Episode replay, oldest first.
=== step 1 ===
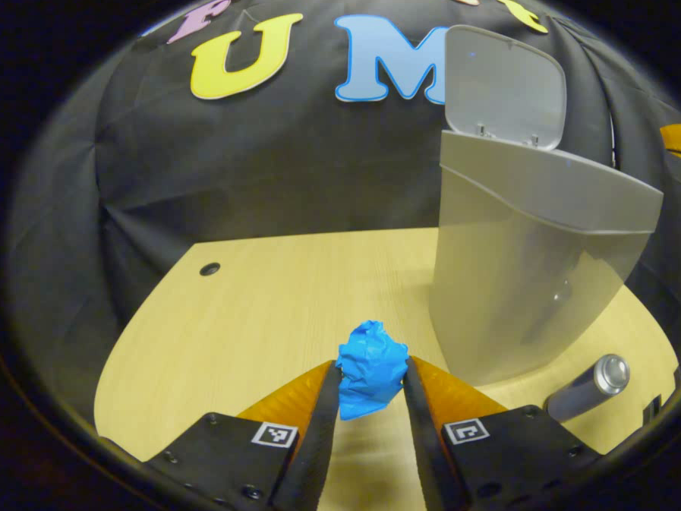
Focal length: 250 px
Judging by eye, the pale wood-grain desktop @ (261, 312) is 16.1 inches from the camera.
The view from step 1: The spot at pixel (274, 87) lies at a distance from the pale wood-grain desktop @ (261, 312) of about 23.4 inches.
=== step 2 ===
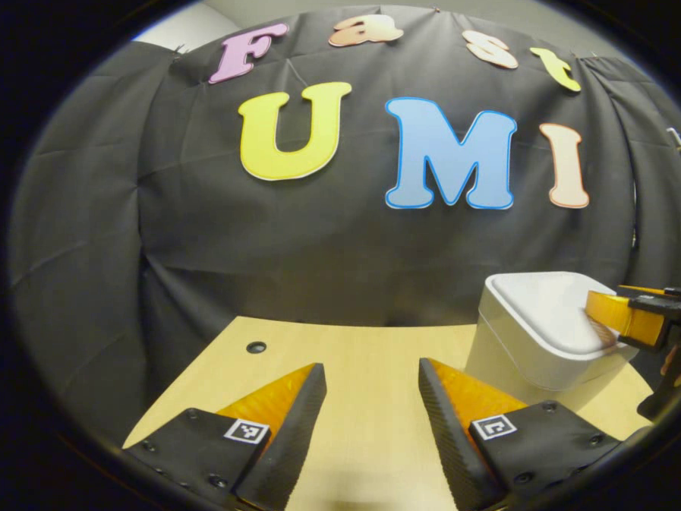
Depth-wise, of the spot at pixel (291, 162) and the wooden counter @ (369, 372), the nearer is the wooden counter @ (369, 372).
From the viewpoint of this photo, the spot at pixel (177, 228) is 28.5 inches away.
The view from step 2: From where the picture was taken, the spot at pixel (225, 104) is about 24.1 inches away.
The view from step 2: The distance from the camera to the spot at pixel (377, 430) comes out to 12.8 inches.
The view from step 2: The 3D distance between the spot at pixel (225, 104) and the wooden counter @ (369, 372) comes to 39.9 inches.
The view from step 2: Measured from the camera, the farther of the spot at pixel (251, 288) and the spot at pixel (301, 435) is the spot at pixel (251, 288).
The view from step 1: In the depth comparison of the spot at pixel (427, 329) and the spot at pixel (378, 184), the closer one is the spot at pixel (427, 329).
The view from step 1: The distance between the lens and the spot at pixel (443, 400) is 3.4 inches.
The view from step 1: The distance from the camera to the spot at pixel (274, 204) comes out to 24.9 inches.
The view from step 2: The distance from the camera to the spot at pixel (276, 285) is 28.2 inches.
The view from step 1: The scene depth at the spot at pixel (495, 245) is 6.2 inches.
